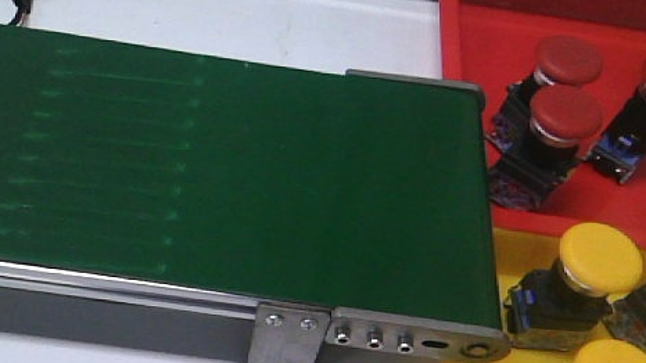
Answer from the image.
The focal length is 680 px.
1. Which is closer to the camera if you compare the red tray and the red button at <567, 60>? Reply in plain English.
In the depth comparison of the red tray and the red button at <567, 60>, the closer one is the red button.
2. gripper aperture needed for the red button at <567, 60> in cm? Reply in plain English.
The red button at <567, 60> is roughly 3.6 centimetres across.
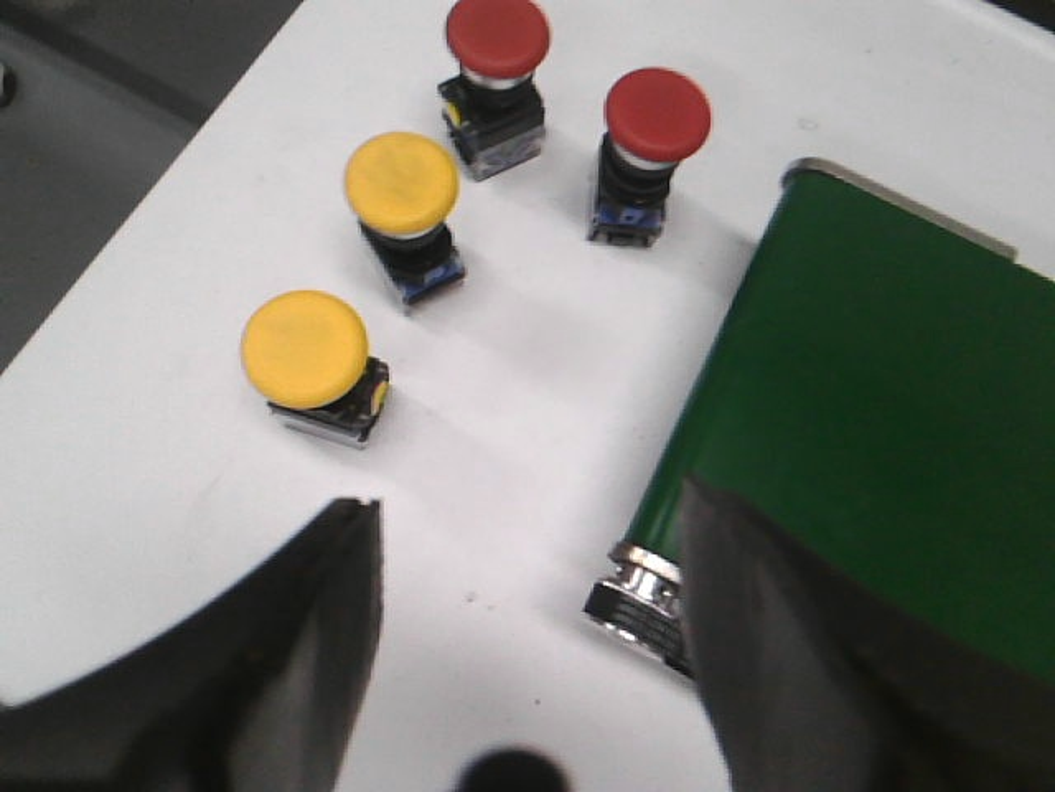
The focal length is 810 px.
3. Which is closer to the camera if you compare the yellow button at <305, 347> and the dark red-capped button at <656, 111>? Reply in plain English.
In the depth comparison of the yellow button at <305, 347> and the dark red-capped button at <656, 111>, the closer one is the yellow button.
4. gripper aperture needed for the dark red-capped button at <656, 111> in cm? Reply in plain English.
The dark red-capped button at <656, 111> is roughly 3.7 centimetres across.
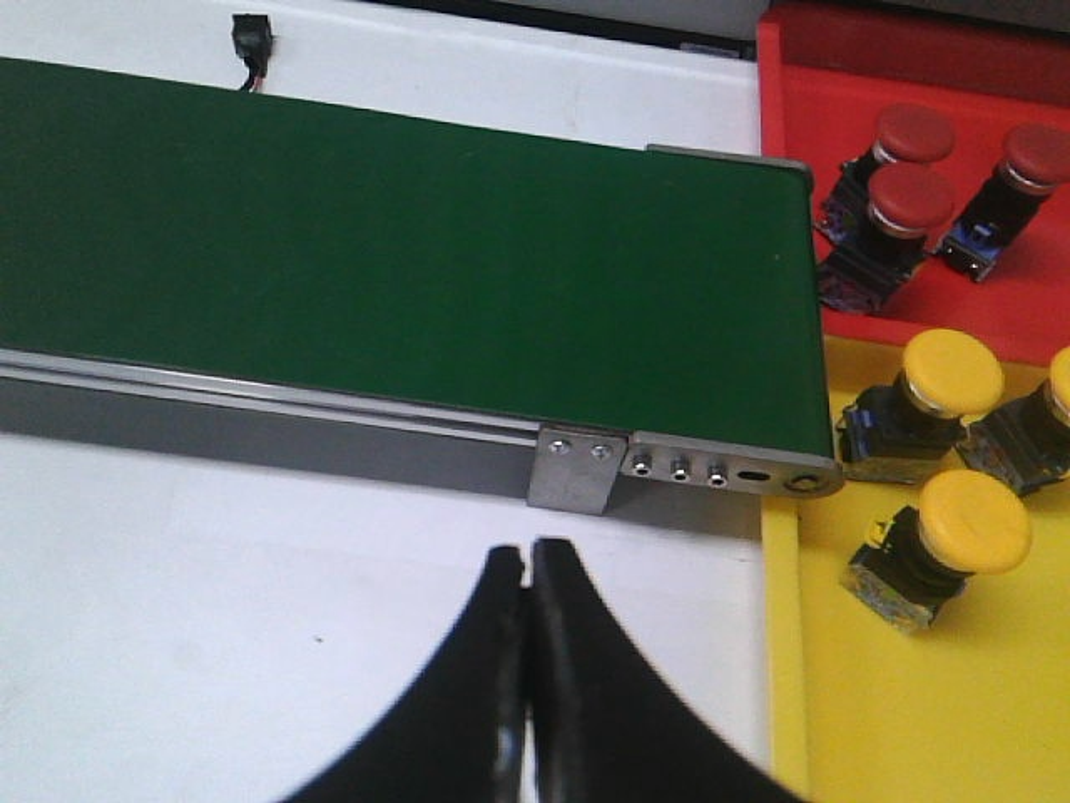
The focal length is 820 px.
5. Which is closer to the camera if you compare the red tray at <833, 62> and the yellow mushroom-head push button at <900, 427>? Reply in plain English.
In the depth comparison of the red tray at <833, 62> and the yellow mushroom-head push button at <900, 427>, the closer one is the yellow mushroom-head push button.
